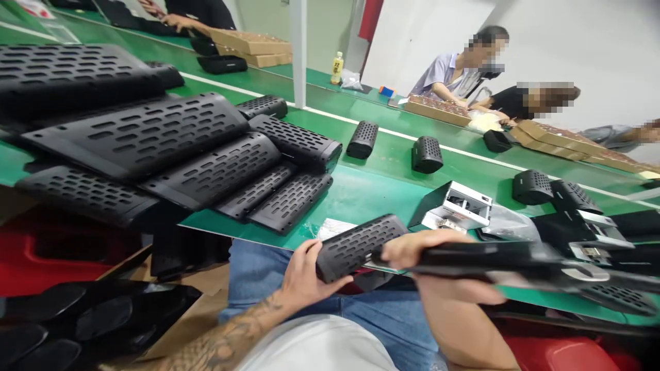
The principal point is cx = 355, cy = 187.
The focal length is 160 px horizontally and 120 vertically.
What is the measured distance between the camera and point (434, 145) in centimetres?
70.1

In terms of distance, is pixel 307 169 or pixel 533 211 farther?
pixel 533 211

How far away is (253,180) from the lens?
0.364 m

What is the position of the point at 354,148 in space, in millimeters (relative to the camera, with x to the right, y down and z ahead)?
(-2, -197, 615)

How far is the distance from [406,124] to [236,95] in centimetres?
115.5

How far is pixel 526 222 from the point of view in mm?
534

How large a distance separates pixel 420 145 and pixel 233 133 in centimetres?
67.5

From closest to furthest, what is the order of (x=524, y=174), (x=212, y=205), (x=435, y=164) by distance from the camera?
1. (x=212, y=205)
2. (x=435, y=164)
3. (x=524, y=174)

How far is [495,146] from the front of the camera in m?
1.006

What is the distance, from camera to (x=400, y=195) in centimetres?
59.9

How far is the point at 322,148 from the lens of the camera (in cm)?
37.3

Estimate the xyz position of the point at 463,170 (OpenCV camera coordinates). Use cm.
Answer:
(52.1, -11.3, 78.5)

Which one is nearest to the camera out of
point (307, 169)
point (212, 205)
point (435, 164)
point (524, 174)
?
point (212, 205)

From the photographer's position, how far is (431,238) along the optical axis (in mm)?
162

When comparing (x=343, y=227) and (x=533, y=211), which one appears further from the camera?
(x=533, y=211)

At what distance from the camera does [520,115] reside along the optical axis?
117.9 cm

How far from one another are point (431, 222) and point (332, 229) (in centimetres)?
27.3

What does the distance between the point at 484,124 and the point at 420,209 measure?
1193 mm

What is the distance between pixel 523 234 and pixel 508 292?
0.624 metres

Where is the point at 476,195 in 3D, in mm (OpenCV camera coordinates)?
(339, 28, 453)

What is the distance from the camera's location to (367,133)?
65.0 centimetres

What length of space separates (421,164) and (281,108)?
66.9 centimetres
